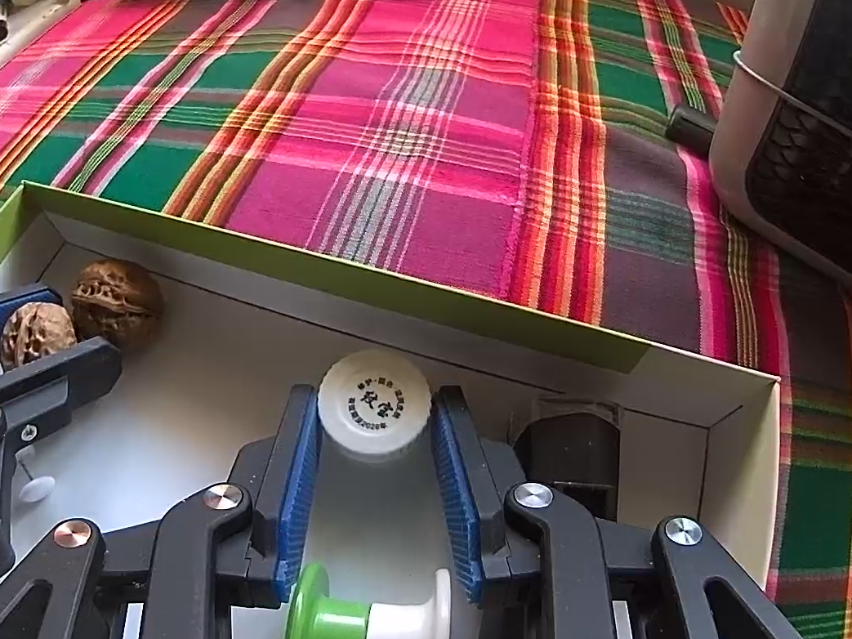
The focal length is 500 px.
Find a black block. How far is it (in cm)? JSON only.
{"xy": [571, 453], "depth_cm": 9.9}
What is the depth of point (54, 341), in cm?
12.0
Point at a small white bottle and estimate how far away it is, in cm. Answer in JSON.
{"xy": [372, 403], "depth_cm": 11.1}
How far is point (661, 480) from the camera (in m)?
0.110
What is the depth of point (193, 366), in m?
0.140
